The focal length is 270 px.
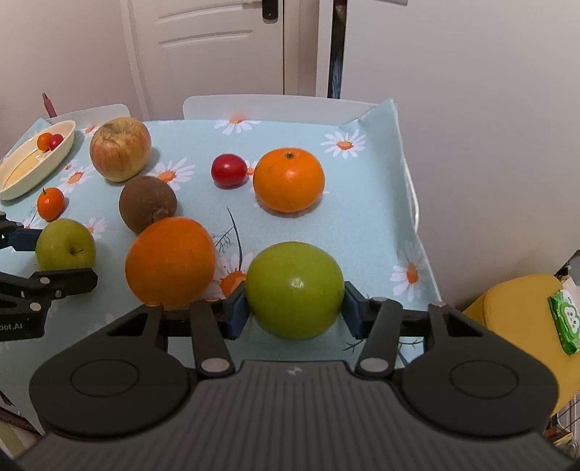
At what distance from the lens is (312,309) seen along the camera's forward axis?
0.110 meters

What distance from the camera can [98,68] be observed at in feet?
2.785

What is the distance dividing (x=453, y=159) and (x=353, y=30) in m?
0.274

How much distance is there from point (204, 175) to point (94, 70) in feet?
3.867

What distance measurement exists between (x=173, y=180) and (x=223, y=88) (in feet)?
3.577

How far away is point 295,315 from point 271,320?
0.012 meters

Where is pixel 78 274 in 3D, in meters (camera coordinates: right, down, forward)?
(-0.144, 0.035, 0.137)

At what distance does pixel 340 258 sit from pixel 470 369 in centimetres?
14.6

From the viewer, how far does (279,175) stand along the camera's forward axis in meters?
0.200

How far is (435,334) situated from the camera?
0.219 ft

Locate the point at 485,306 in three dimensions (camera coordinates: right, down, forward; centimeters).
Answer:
(44.6, 19.6, 48.9)

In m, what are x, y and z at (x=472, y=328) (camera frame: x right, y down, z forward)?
(0.056, 0.033, 0.066)

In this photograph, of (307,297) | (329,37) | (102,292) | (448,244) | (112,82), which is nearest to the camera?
(307,297)

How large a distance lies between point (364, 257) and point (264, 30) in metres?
1.116

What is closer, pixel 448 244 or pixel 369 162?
pixel 369 162

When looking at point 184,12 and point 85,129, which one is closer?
point 85,129

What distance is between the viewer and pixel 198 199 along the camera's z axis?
0.773 ft

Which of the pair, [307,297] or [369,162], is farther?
[369,162]

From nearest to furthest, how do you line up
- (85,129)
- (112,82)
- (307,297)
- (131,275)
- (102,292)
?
(307,297) < (131,275) < (102,292) < (85,129) < (112,82)

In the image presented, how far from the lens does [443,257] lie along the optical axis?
602mm

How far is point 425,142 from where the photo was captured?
1.301ft

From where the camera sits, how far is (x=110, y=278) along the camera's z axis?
0.173m

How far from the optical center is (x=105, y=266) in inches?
7.10
